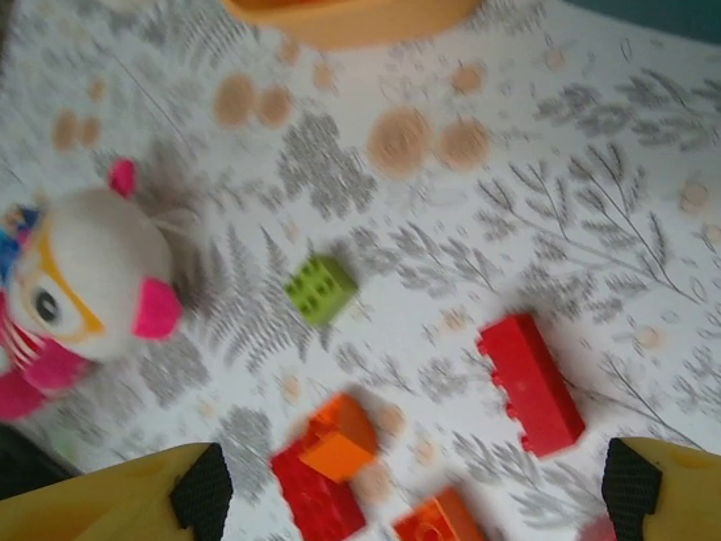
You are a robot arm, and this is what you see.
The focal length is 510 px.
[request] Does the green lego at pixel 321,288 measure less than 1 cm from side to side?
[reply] No
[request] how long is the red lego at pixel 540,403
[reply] Approx. 6.0 cm
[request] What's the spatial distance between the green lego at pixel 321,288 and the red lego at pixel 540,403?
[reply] Approx. 14.0 cm
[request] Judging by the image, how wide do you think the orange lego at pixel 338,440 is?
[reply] Approx. 4.1 cm
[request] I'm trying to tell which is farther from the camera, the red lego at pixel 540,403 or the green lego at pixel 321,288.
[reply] The green lego
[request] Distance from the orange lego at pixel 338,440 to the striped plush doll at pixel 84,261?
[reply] Approx. 19.4 cm
